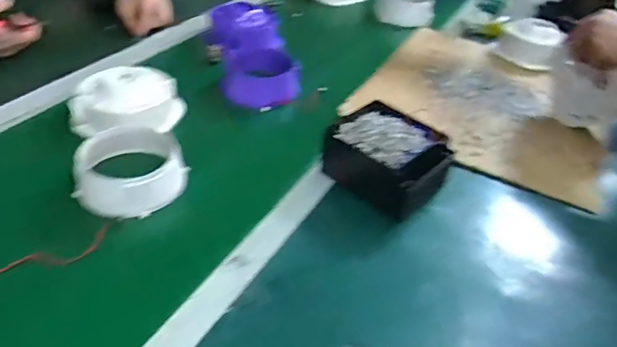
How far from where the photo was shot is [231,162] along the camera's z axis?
856 millimetres

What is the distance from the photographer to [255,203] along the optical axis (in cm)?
86.7

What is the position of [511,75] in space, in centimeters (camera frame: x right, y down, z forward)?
(41.6, -20.1, 101.8)

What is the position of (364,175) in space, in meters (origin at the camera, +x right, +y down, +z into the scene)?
(0.070, 0.003, 0.620)

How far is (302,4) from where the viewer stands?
122.9 cm

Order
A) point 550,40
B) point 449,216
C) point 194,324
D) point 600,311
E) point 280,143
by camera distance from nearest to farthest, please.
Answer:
1. point 194,324
2. point 600,311
3. point 449,216
4. point 280,143
5. point 550,40

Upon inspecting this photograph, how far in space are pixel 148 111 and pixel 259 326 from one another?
37.9 centimetres

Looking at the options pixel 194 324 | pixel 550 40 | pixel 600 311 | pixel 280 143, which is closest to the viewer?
pixel 194 324

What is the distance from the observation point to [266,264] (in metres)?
0.541

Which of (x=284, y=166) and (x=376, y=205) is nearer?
(x=376, y=205)

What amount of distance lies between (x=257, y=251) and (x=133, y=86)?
0.330 metres

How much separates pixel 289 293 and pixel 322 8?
0.898 metres

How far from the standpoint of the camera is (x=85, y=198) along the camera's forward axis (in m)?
0.597

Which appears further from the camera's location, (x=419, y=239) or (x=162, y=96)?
(x=162, y=96)

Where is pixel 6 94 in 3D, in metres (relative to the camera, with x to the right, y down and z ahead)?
(-0.546, -0.143, 0.907)

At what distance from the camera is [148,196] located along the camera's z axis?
588 millimetres

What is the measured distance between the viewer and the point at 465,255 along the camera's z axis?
1.889 ft

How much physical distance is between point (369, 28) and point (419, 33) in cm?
13.6

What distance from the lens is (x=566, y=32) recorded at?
1005 mm

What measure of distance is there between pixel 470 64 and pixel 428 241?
0.658 metres

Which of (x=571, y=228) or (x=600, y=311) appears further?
(x=571, y=228)

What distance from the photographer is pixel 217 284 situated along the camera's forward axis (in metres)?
0.517

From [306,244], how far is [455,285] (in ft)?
0.561
